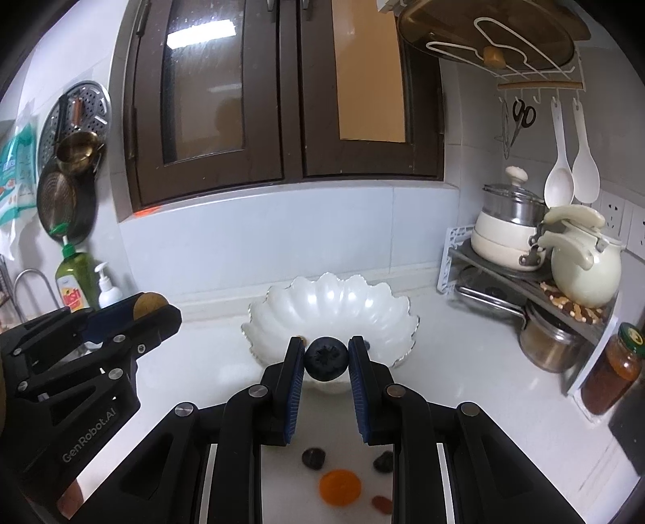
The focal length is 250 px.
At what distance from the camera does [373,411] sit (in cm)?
7.2

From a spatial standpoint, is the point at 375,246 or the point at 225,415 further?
the point at 375,246

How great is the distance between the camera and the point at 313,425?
0.944ft

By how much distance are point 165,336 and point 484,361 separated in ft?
1.50

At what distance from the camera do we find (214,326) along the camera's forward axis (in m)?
0.48

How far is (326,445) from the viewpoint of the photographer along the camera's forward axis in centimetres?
26.0

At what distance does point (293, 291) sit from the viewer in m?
0.50

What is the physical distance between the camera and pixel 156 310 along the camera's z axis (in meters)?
0.12

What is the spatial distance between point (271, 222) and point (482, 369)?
1.544 feet

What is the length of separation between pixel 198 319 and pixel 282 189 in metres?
0.34

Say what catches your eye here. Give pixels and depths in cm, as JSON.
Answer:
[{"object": "single white scalloped bowl", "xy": [343, 298], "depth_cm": 50.6}, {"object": "counter", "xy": [444, 363], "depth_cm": 37.1}]

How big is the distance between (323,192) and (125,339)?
42.8 centimetres

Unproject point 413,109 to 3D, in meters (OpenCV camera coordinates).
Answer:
(0.210, -0.403, 0.470)

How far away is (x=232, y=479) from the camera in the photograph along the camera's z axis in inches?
1.63

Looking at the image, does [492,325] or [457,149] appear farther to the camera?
[457,149]

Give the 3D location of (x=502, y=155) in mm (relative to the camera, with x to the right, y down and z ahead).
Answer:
(470, -323, 479)

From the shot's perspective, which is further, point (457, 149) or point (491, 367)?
point (457, 149)

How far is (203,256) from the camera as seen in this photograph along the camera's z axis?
0.46 m
